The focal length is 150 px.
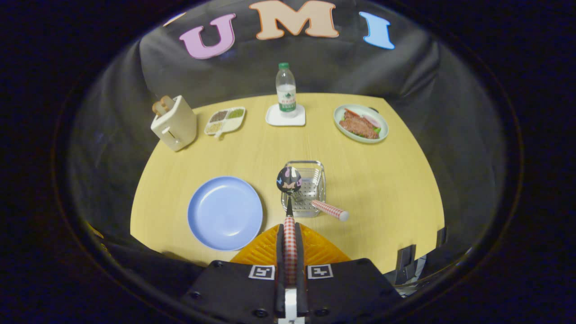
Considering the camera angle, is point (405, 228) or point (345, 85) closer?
point (405, 228)

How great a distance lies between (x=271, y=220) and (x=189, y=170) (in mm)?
320

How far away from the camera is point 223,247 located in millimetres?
256

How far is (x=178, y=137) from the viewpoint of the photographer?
40.9cm

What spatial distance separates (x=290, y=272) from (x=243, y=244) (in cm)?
23.2

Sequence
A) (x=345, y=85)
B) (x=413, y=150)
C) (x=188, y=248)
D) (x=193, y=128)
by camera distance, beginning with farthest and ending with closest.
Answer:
(x=345, y=85), (x=193, y=128), (x=413, y=150), (x=188, y=248)

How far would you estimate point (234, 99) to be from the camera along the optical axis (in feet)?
2.09

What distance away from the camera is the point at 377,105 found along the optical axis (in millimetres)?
545

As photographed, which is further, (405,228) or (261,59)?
(261,59)

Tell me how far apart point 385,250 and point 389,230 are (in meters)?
0.06

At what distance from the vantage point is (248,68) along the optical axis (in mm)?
479

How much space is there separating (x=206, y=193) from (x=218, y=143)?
20.5cm

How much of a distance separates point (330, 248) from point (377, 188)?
0.31 m

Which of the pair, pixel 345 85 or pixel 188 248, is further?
pixel 345 85

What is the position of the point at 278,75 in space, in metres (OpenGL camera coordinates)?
(-0.036, 0.310, -0.352)

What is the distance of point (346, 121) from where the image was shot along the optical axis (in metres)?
0.45

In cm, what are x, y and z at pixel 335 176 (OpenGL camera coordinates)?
(11.2, -2.5, -36.2)

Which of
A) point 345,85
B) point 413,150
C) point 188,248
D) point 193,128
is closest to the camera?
point 188,248

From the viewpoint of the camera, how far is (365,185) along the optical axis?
341 mm

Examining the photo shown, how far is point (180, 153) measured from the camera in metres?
0.44

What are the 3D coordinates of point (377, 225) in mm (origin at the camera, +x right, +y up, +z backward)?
(206, -157, -280)

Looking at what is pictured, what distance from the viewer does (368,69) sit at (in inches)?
17.35

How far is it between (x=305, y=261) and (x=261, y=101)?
657mm
